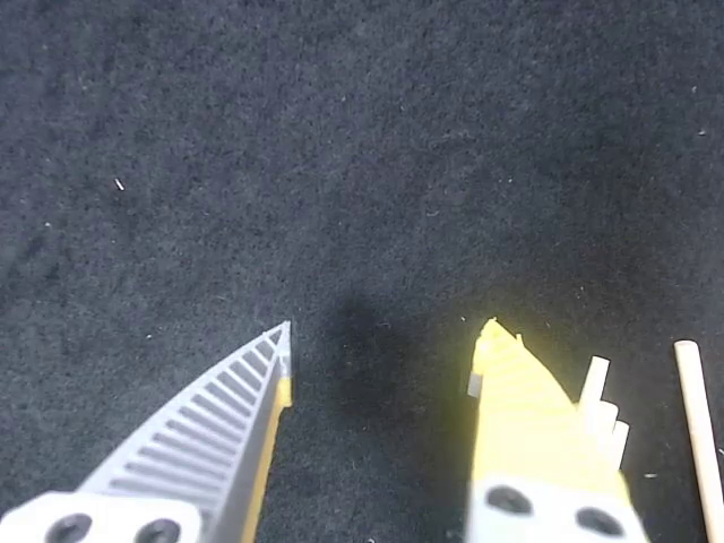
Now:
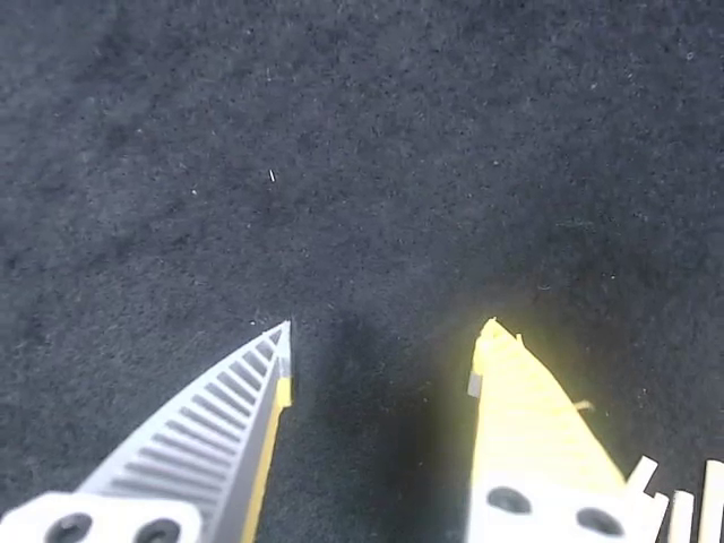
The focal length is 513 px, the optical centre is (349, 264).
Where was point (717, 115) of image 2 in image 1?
out of view
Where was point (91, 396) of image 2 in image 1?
[18, 450]
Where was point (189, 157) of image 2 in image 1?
[32, 191]
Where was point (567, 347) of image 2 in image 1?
[482, 268]
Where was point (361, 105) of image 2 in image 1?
[187, 84]
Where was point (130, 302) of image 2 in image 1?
[24, 350]
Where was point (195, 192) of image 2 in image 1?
[49, 224]
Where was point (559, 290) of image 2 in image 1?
[455, 211]
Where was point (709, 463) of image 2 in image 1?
[679, 345]
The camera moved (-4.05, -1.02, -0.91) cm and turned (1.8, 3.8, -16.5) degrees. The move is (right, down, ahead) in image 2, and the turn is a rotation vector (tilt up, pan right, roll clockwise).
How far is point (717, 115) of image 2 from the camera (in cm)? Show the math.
Same point in image 1: out of view, so can't triangulate
Depth ≈ 15.6 cm
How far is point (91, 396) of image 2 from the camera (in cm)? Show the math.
Same point in image 1: (18, 450)
Lens distortion: small
With the camera's turn undone = (18, 450) rotated by (-1.8, -3.8, 16.5) degrees = (-80, 365)
Parallax in x = -80 − 91 = -171 px
Pixels from centre = -80 − 349 = -429 px
Depth = (focal length × move right − pixels from centre × move ahead) ÷ parallax = (513 × (-4.05) − (-429) × (-0.91)) ÷ (-171) = (-2077.65 − 390.39) ÷ (-171) = -2468.04 ÷ (-171) = 14.4 cm
